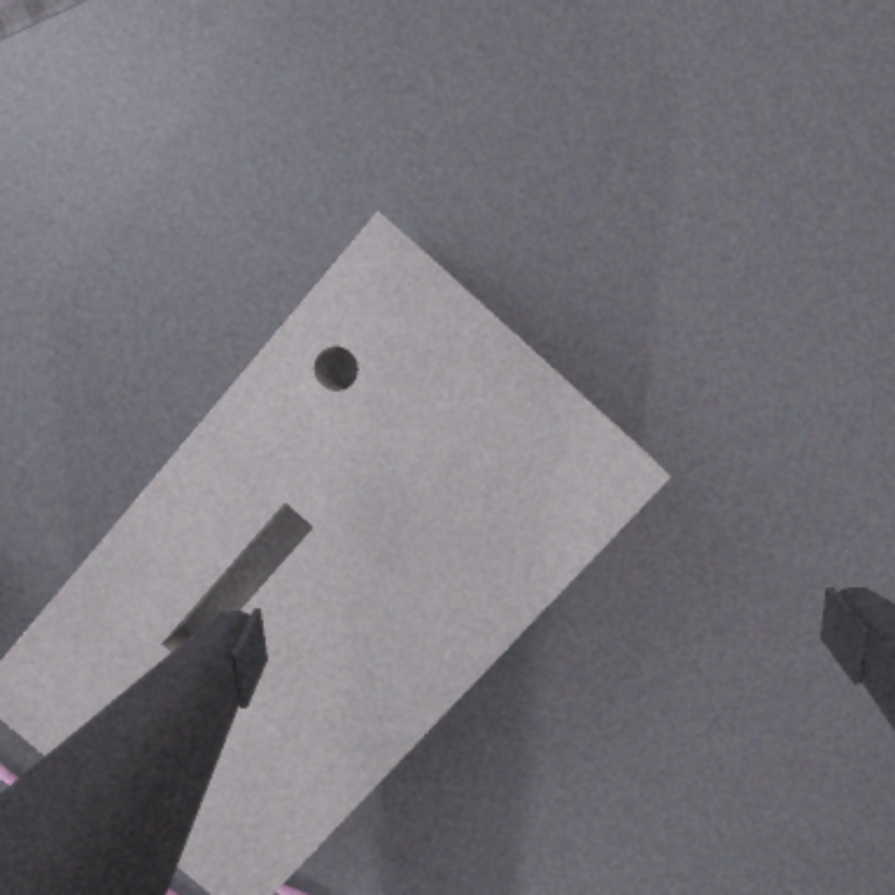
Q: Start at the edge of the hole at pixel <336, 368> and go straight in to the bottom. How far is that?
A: 17 mm
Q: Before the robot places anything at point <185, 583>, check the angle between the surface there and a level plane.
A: 0°
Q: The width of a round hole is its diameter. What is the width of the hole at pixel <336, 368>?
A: 14 mm
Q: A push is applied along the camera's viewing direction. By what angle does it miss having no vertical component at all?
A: 80°
